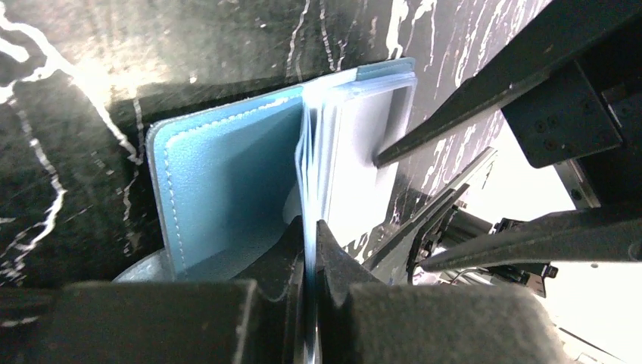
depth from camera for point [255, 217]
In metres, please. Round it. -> Roughly 0.13 m from the viewpoint.
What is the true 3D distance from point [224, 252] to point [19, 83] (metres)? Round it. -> Roughly 0.08 m.
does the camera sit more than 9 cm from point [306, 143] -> Yes
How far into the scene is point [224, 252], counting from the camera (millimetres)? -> 119 mm or so.
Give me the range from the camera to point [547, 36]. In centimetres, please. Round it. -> Maybe 11 cm.
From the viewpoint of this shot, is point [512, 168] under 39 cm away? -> No
